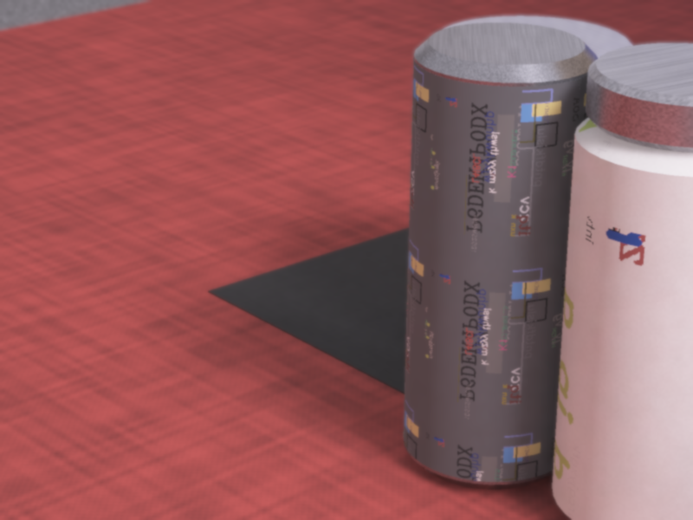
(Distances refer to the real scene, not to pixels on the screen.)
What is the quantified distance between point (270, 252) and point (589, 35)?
17.3 cm

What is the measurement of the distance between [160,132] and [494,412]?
370 millimetres

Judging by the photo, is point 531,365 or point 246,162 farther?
point 246,162

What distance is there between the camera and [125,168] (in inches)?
31.50

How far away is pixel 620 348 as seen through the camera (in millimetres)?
476

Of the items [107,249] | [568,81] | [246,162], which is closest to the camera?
[568,81]

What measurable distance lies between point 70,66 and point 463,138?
499mm

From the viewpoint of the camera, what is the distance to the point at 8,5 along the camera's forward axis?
3.494m

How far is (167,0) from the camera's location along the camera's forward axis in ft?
3.557

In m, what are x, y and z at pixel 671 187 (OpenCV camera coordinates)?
(0.084, -0.019, 0.453)

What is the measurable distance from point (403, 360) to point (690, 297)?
17.1 cm

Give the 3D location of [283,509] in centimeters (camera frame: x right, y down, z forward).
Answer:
(-1.9, 7.4, 52.4)

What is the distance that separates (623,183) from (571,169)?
0.040 m

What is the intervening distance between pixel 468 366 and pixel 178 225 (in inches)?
9.76

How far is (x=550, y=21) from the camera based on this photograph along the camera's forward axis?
62.0cm

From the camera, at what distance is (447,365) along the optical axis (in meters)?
0.519

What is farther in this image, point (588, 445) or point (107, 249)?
point (107, 249)

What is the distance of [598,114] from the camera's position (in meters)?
0.466

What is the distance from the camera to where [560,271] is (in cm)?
50.9

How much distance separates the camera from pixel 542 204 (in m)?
0.497

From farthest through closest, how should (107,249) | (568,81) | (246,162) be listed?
1. (246,162)
2. (107,249)
3. (568,81)

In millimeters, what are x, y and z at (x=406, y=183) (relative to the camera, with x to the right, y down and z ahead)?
(27, -34, 786)
